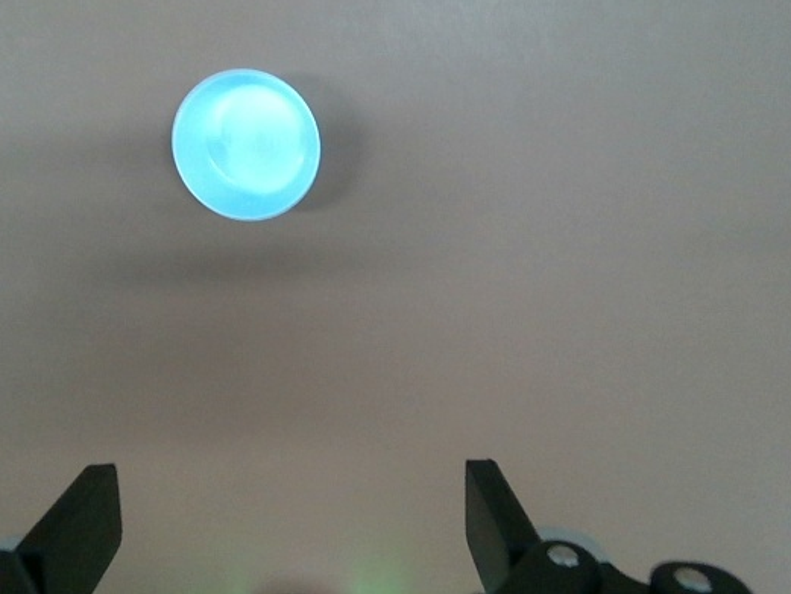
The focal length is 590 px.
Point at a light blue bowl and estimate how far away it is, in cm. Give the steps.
Location: (245, 129)
Edge pixels: (245, 70), (245, 219)
Span in the image = 219 − 70 = 149 px
Real span ≈ 12.1 cm
Depth = focal length × real span ÷ span in the image = 590 × 12.1 ÷ 149 = 47.9 cm
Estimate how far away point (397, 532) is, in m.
0.630
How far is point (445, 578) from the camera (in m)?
0.645
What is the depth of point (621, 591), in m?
0.101
